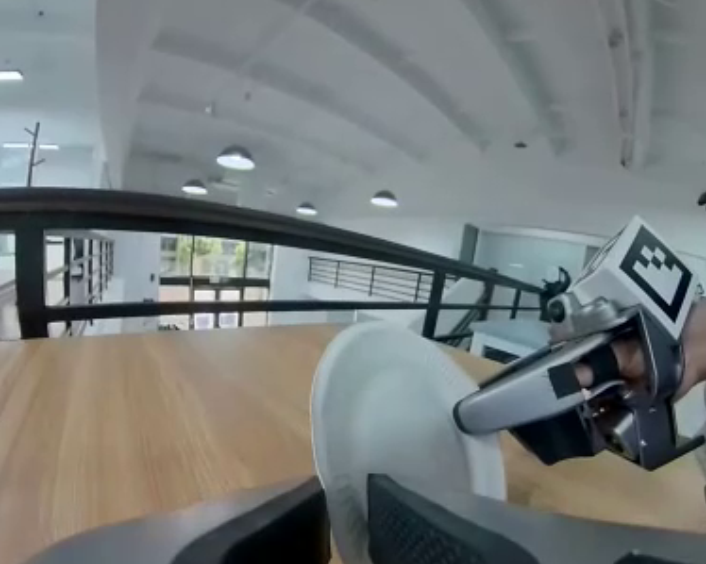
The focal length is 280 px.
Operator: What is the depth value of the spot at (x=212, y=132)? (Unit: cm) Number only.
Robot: 548.5
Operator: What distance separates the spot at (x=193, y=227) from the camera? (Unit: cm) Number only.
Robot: 59.1
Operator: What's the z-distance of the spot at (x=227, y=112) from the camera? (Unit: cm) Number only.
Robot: 480.3
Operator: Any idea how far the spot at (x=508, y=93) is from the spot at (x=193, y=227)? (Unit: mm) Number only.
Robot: 4746
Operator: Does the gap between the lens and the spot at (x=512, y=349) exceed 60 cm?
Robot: Yes
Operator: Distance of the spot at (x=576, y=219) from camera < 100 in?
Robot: No
